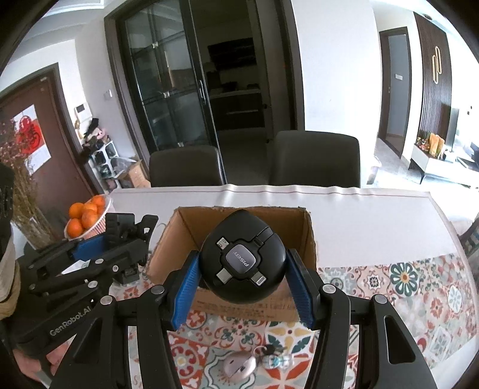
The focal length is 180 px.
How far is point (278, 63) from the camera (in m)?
1.074
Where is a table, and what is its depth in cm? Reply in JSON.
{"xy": [374, 221], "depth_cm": 41.3}
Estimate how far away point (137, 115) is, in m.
1.412
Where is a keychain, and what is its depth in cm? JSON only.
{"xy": [274, 357], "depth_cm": 21.6}
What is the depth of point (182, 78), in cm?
118.1
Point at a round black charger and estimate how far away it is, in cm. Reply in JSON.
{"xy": [242, 257], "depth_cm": 10.0}
